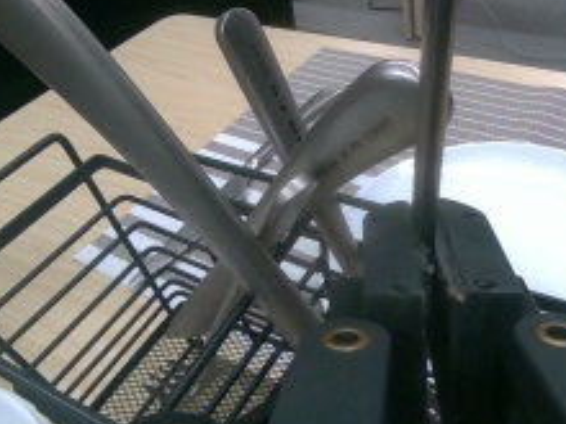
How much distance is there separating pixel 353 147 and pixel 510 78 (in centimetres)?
38.4

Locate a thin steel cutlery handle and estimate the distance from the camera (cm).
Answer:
[438,52], 8.2 cm

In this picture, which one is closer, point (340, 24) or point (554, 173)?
point (554, 173)

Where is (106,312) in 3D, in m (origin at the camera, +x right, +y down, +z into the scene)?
(-0.103, 0.060, 0.354)

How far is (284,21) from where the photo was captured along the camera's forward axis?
167.7cm

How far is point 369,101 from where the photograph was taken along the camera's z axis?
0.290 ft

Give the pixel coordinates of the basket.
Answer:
[16,271]

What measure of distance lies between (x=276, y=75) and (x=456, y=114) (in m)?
0.317

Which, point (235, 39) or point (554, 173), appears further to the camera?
point (554, 173)

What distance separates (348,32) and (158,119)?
188.6cm

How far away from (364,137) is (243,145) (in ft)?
1.148

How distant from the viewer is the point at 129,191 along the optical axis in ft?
1.436

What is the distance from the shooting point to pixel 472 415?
7.6cm

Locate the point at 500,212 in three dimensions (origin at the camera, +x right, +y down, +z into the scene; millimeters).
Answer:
(135, 0, 332)

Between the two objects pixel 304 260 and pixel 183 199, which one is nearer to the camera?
pixel 183 199

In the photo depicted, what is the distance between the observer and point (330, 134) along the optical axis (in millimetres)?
118

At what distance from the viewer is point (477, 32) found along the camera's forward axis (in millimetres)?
1761

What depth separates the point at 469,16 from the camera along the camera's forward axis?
184.5cm

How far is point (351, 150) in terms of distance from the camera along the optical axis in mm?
117
